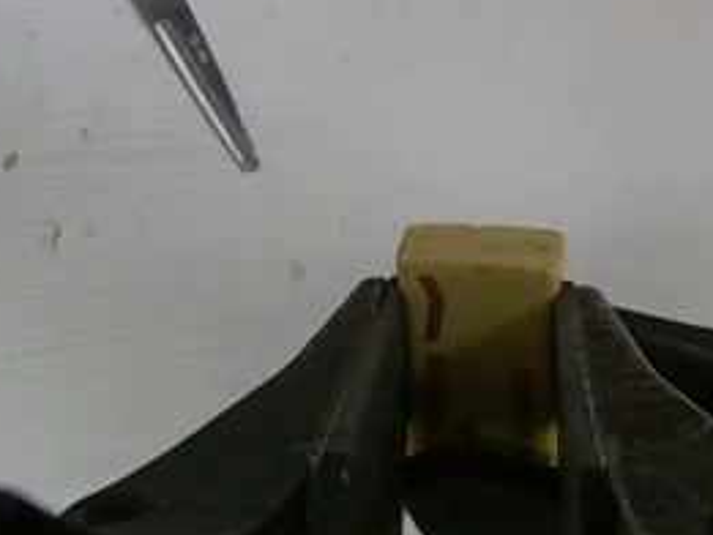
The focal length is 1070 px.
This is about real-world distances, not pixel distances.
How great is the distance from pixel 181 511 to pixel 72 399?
29.7 centimetres

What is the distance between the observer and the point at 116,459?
1.217 feet

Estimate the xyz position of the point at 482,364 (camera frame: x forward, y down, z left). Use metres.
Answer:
(0.139, 0.012, -0.016)

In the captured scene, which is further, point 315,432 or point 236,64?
point 236,64

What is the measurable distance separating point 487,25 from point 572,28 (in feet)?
0.174

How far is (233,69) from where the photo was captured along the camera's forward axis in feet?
1.274

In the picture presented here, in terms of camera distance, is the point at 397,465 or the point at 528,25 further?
the point at 528,25

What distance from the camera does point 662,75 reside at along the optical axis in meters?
0.520

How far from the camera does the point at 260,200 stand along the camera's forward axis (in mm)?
396

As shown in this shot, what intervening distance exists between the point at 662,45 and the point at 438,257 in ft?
1.388

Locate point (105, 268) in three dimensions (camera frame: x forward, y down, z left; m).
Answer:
(0.366, 0.000, 0.080)

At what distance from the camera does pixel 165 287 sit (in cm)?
37.8

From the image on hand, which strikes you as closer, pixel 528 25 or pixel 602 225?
pixel 528 25

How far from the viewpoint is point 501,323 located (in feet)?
0.450

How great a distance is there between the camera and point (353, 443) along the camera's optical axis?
0.097m

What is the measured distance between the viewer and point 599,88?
495 millimetres

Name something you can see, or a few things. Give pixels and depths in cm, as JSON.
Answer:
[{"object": "yellowish eraser", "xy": [484, 263], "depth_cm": 13.5}]

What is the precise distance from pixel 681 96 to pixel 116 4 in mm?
296
